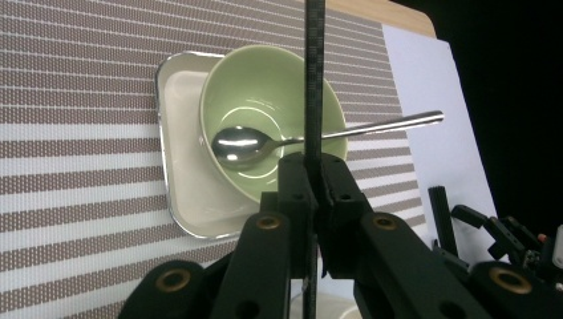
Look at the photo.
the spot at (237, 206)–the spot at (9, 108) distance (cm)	16.6
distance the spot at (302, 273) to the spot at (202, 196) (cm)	16.5
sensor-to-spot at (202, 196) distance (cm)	23.2
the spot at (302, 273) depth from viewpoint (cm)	8.3
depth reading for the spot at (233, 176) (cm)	24.1
